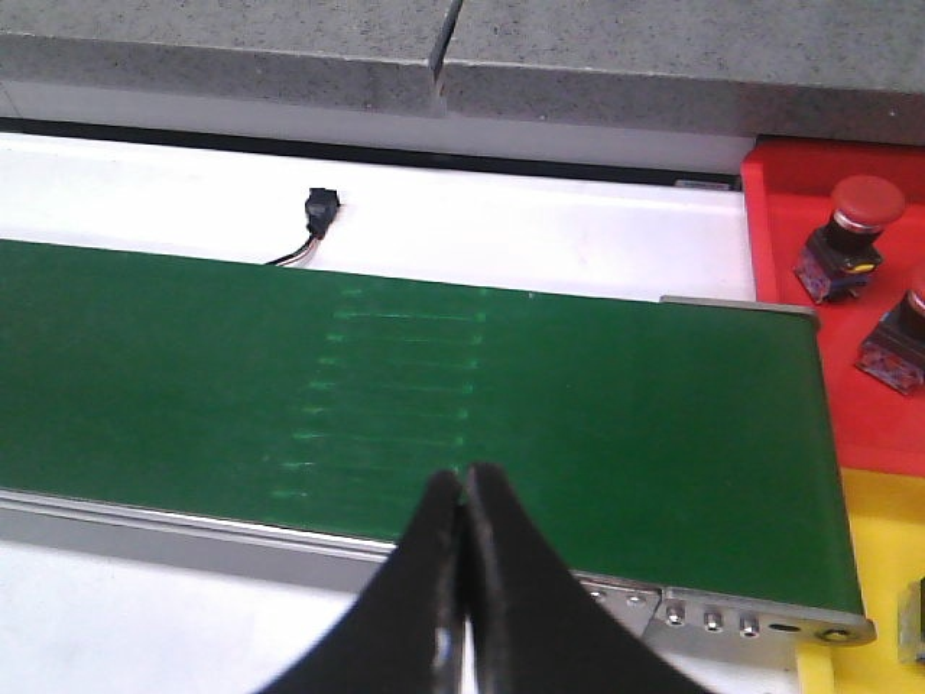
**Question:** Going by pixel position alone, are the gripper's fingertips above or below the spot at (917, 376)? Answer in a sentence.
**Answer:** In the photo, the gripper's fingertips are below the spot at (917, 376).

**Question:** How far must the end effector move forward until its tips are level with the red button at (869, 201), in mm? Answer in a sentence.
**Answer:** The red button at (869, 201) lies ahead of the gripper tips, along the gripper axis, by 299 mm.

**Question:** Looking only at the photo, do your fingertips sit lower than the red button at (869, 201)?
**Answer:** Yes.

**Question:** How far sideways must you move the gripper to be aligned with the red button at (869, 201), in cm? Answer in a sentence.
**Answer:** The left-right offset of the red button at (869, 201) with respect to the end effector is 22.1 cm right.

